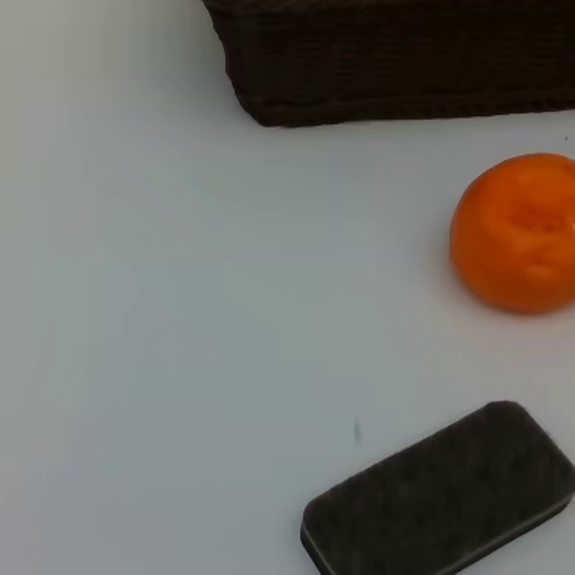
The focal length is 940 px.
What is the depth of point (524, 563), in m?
0.382
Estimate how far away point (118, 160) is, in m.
0.508
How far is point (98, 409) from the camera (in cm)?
42.2
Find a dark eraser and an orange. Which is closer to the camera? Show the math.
Dark eraser: pixel (451, 498), depth ≈ 38.1 cm
Orange: pixel (535, 229), depth ≈ 42.1 cm
Comparison: 38.1 < 42.1
Closer: dark eraser
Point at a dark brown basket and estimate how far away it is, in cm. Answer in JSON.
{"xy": [331, 42], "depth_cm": 46.4}
